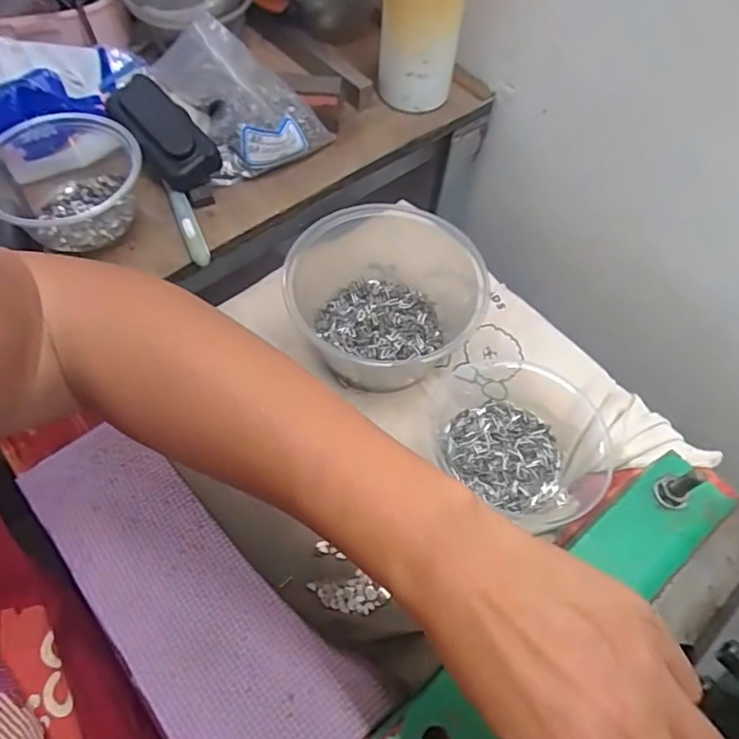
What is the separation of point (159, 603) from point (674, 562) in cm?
31.3

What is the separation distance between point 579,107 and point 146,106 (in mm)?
383

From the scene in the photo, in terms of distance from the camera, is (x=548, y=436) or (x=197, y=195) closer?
(x=548, y=436)

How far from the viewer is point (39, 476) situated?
389 millimetres

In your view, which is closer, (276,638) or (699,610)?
(699,610)

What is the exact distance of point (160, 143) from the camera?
1.501 ft

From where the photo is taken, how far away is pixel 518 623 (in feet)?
0.643

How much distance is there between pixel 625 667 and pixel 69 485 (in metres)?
0.354

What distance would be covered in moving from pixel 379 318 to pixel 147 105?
0.258 m

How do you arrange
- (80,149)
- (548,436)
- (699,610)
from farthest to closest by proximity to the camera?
(80,149) → (548,436) → (699,610)

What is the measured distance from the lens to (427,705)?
0.982 feet

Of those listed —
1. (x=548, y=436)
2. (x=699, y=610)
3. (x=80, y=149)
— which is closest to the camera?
(x=699, y=610)

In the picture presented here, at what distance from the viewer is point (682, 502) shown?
35.3cm

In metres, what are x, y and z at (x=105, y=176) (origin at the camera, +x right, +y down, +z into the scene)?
(-0.214, -0.157, 0.462)

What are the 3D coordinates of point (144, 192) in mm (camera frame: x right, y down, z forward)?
(-190, -150, 480)

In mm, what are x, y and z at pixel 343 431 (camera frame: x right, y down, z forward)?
(-11, 25, 229)

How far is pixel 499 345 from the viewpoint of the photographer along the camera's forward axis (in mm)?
478

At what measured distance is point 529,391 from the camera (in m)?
0.454

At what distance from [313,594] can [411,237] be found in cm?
30.2

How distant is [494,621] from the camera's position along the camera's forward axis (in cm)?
19.8

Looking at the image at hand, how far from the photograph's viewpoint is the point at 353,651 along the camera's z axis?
344mm

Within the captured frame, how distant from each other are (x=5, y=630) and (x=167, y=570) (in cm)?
9.4

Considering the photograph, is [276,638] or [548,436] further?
[548,436]
